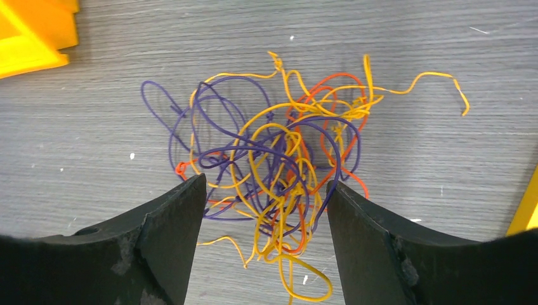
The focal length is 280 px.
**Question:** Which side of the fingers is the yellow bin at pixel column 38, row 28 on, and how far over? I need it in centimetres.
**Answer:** Left 17.5 cm.

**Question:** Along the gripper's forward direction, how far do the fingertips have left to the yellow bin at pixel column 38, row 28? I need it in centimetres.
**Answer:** 12.3 cm.

